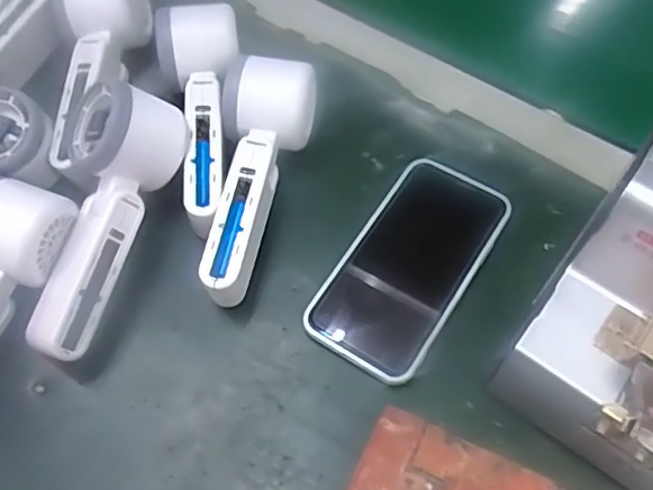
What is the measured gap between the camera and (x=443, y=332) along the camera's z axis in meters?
0.38

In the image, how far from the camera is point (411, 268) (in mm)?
394

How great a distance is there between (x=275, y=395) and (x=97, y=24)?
275mm

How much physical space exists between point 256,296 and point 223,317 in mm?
25

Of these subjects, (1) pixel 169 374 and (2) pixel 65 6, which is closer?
(1) pixel 169 374

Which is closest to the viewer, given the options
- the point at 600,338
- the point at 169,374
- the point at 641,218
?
the point at 641,218

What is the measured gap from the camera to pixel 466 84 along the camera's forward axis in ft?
1.54

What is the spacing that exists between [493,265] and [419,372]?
8.4cm

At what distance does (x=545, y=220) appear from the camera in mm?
409

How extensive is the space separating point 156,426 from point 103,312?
2.84 inches

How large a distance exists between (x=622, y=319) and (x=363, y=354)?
141 millimetres

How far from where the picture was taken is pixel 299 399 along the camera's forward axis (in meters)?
0.37

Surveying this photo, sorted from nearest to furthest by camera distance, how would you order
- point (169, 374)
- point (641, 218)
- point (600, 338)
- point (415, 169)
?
point (641, 218)
point (600, 338)
point (169, 374)
point (415, 169)

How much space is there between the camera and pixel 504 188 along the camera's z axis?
42.4 centimetres

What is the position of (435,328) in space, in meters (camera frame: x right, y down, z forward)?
(0.064, 0.049, 0.378)

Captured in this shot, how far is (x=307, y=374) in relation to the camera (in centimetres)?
37.8

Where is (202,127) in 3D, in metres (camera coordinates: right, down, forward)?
(-0.078, -0.074, 0.408)

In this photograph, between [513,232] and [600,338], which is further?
[513,232]

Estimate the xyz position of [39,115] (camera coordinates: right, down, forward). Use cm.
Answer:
(-17.8, -8.0, 39.9)

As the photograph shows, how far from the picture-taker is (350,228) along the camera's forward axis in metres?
0.41

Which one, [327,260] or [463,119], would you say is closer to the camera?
[327,260]

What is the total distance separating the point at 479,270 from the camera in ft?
1.31

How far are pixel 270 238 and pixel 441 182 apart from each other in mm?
117
